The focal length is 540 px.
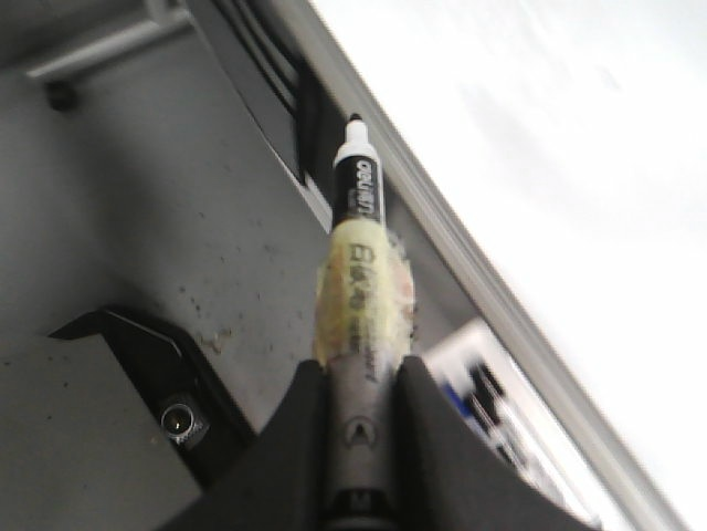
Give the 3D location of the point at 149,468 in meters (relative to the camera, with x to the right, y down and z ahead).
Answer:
(-0.280, 0.288, 0.734)

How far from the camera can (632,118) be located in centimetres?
21.1

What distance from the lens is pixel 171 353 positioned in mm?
934

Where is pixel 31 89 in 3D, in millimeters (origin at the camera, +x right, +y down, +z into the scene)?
(-716, -361, 1197)

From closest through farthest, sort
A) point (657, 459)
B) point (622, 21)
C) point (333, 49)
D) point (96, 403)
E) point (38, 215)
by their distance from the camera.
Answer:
point (622, 21) → point (657, 459) → point (333, 49) → point (96, 403) → point (38, 215)

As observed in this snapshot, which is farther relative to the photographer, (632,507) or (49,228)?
(49,228)

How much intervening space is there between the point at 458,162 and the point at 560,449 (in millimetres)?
248

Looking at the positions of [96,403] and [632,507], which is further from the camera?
[96,403]

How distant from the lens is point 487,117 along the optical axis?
0.246 m

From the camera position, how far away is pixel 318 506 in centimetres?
8.9

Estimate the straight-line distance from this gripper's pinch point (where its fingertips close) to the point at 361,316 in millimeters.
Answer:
18

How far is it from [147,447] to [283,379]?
13.28 inches

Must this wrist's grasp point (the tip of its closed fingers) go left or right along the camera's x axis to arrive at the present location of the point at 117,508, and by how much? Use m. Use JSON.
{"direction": "left", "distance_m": 0.280}

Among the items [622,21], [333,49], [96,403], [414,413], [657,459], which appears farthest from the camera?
[96,403]

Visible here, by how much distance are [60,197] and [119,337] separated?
0.395 m

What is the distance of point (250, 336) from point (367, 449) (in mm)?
1022

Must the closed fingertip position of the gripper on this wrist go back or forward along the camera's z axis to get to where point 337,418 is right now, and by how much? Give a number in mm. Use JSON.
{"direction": "back", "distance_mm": 18}

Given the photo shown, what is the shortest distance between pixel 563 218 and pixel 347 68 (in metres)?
0.135

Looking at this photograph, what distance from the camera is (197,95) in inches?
48.04

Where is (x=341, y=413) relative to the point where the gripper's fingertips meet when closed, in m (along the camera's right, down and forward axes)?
(-0.004, -0.003, -0.018)

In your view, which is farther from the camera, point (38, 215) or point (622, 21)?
point (38, 215)

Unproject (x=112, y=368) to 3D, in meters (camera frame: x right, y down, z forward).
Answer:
(-0.372, 0.174, 0.825)

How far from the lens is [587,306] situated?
0.779 feet

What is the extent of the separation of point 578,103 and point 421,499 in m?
0.194

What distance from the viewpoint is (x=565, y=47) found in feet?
0.723

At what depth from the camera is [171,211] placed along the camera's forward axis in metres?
1.144

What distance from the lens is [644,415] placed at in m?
0.234
